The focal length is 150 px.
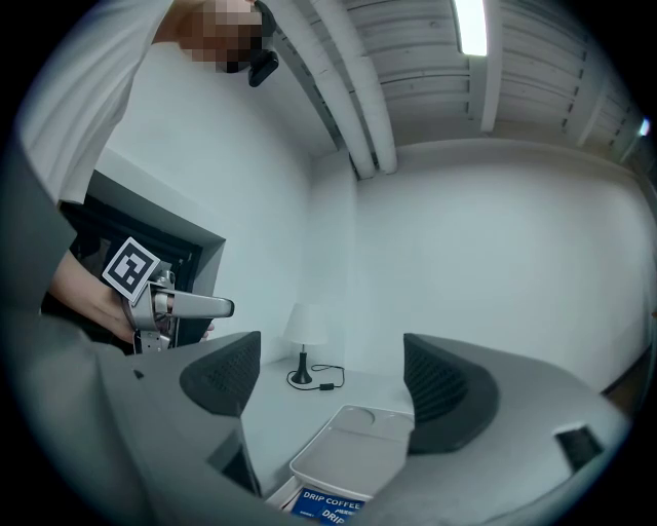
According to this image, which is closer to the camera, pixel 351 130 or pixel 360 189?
pixel 351 130

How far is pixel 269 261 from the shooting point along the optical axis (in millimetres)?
884

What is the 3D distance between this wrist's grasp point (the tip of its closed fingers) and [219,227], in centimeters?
73.2

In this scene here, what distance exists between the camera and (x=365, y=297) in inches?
43.54

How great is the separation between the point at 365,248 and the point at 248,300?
2.999ft

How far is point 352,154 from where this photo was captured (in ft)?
4.04

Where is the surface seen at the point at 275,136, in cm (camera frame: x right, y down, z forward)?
(-42.8, -98.5, 99.2)

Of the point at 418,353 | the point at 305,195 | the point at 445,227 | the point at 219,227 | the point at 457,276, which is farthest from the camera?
the point at 305,195

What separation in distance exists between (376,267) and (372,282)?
0.11 m

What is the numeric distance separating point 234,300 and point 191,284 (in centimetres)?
29.7

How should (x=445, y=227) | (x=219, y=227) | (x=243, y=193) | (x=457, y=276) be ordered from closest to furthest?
(x=219, y=227), (x=243, y=193), (x=457, y=276), (x=445, y=227)

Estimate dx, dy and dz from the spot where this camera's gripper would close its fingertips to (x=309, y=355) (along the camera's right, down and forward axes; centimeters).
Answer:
(-12.2, 56.3, 78.5)

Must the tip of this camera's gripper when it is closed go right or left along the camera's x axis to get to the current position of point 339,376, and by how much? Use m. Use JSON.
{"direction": "right", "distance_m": 0.057}

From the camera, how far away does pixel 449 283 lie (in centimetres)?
88.0

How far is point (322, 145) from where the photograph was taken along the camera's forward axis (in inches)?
53.61

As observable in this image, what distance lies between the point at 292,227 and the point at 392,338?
1.06 m

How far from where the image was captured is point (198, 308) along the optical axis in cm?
14.8

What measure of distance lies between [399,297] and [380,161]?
1212mm

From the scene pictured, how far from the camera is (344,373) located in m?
0.73

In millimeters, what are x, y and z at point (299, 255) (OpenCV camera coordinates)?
(-230, -37, 1153)

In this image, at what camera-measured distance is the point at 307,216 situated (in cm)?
129.6

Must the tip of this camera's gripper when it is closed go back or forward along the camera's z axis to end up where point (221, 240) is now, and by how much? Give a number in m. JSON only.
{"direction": "forward", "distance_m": 0.535}

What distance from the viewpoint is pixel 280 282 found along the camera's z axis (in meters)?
0.95

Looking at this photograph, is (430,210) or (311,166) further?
(311,166)

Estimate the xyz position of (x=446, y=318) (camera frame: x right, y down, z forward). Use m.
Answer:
(0.757, 0.383, 0.826)

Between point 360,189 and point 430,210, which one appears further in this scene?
point 360,189

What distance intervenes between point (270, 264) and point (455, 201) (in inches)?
56.95
